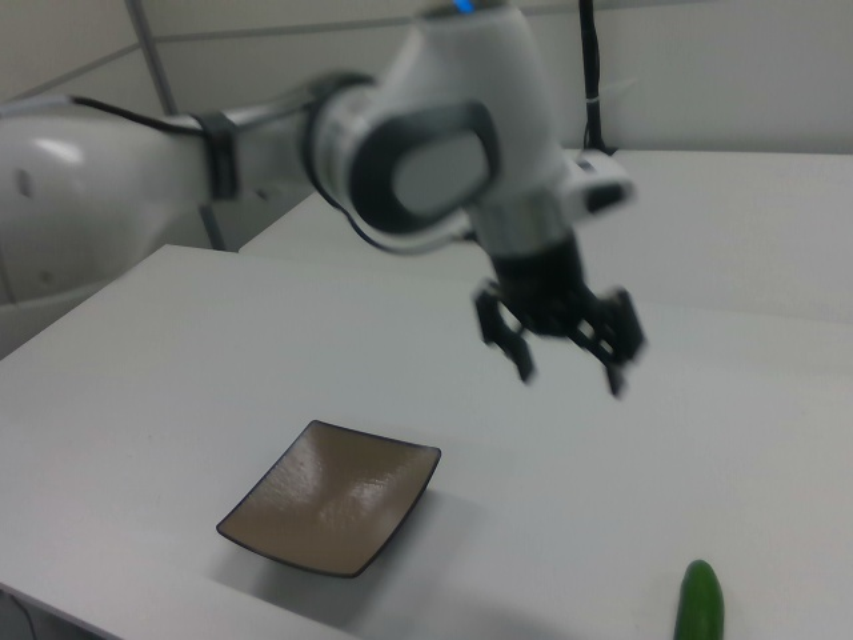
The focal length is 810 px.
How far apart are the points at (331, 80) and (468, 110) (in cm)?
15.1
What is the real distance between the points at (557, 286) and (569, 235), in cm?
4.1
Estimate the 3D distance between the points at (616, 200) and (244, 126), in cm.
28.9
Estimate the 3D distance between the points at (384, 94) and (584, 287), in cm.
23.6
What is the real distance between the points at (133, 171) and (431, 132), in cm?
18.9
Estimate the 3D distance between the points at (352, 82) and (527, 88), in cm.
14.4
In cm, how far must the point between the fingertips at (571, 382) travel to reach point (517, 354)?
5.5
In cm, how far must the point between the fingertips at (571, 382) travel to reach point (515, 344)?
6.4
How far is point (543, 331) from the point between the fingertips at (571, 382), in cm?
6.9
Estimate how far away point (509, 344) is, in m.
0.743
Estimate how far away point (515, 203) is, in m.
0.600
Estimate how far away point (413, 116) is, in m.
0.537
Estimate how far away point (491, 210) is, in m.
0.609
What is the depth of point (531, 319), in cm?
69.6
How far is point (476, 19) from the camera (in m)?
0.539
